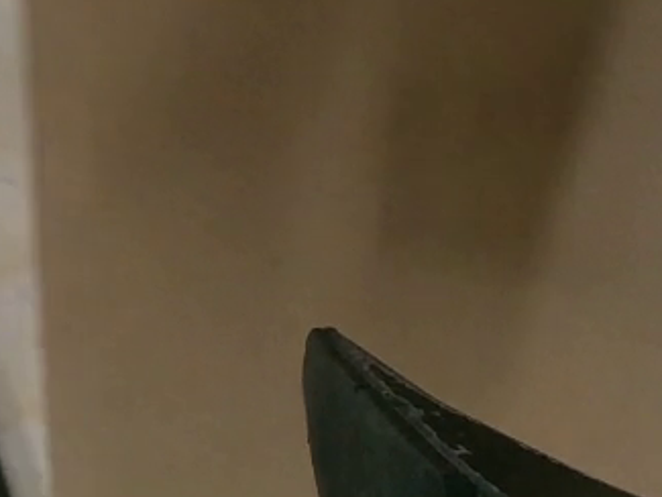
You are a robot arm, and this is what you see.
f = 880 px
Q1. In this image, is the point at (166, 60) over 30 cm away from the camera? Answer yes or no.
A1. No

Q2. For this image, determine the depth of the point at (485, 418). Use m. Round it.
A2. 0.19 m

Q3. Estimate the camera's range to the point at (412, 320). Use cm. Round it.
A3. 18 cm

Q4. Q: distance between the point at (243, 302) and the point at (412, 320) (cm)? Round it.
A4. 3 cm

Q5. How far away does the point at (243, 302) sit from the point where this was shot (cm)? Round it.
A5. 19 cm

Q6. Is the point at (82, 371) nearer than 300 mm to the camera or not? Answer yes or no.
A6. Yes

